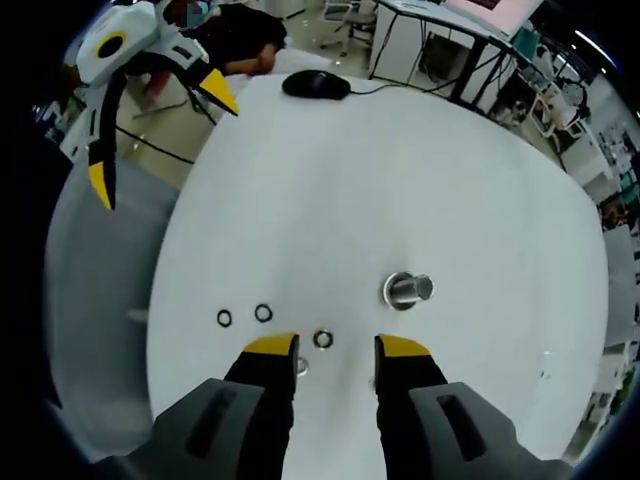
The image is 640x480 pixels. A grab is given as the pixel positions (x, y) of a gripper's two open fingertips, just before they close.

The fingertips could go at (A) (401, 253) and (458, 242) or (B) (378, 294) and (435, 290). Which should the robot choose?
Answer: B

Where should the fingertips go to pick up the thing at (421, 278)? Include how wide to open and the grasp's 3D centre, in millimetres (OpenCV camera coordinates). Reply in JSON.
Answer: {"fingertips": [[402, 267], [411, 314]], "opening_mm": 39, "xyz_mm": [64, 37, 160]}

